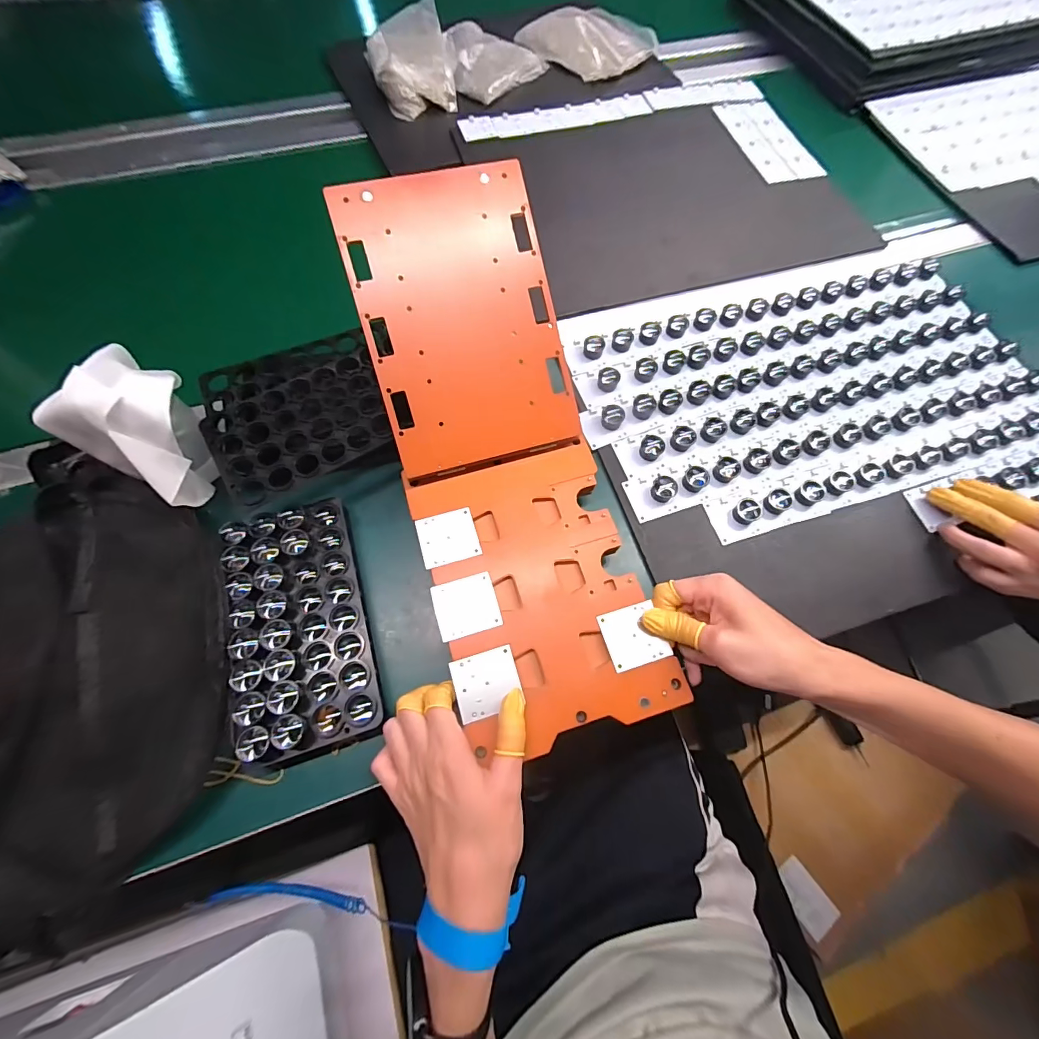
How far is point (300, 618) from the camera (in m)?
0.335
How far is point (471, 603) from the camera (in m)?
0.344
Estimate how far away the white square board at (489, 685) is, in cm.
32.6
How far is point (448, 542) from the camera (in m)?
0.365
